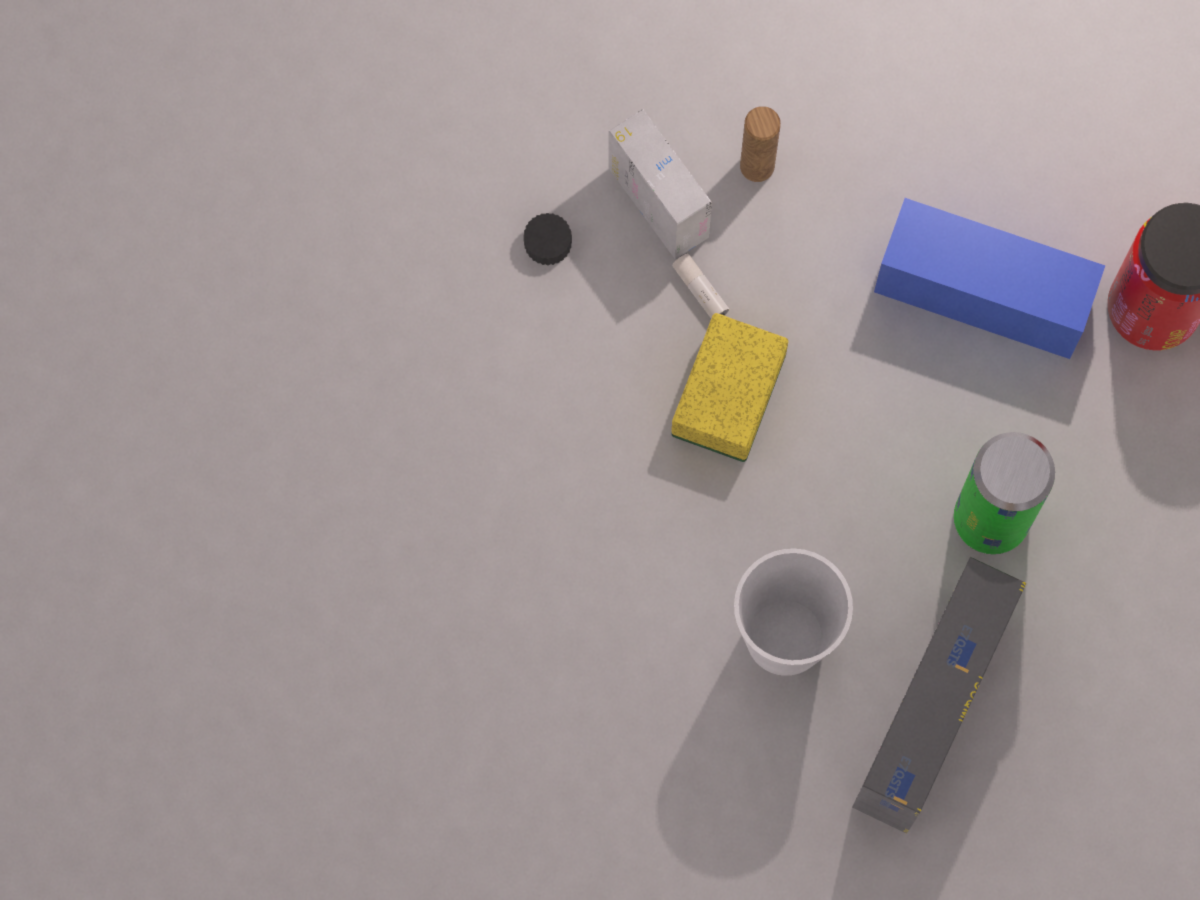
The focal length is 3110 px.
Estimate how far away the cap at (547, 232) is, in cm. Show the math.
Real span ~ 3.7 cm
Opposite edges: (547, 213), (547, 264)
Span in the image = 264 - 213 = 51 px
Depth = focal length * real span / span in the image = 3110 * 3.7 / 51 = 225.6 cm
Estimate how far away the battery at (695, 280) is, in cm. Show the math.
Real span ~ 4.8 cm
Opposite edges: (679, 258), (719, 313)
Span in the image = sqrt((719 - 679)**2 + (313 - 258)**2) = 68 px
Depth = focal length * real span / span in the image = 3110 * 4.8 / 68 = 219.5 cm
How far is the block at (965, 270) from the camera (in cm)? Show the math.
Real span ~ 14.4 cm
Opposite edges: (888, 244), (1089, 312)
Span in the image = sqrt((1089 - 888)**2 + (312 - 244)**2) = 212 px
Depth = focal length * real span / span in the image = 3110 * 14.4 / 212 = 211.2 cm
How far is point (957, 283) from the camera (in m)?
2.121
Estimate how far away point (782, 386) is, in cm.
217.0
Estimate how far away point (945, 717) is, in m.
2.013
